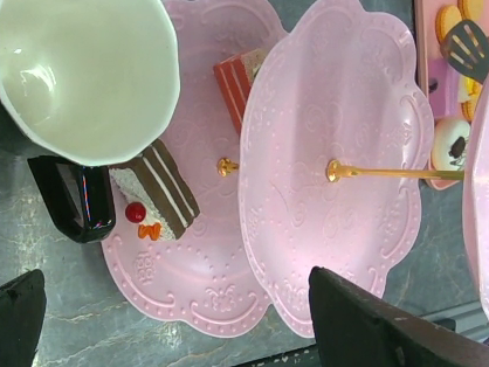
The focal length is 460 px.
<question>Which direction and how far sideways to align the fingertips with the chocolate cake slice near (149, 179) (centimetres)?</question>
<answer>1.8 centimetres to the left.</answer>
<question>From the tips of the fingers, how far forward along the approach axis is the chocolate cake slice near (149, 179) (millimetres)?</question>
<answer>Approx. 132 millimetres.</answer>
